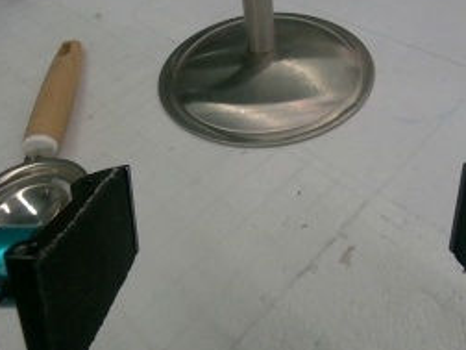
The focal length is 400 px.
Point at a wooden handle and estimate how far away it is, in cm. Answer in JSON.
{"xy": [49, 119], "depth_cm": 24.1}
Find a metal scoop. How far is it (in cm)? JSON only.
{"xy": [24, 195], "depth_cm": 21.4}
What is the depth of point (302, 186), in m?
0.208
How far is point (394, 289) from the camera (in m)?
0.167
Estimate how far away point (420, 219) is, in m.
0.188
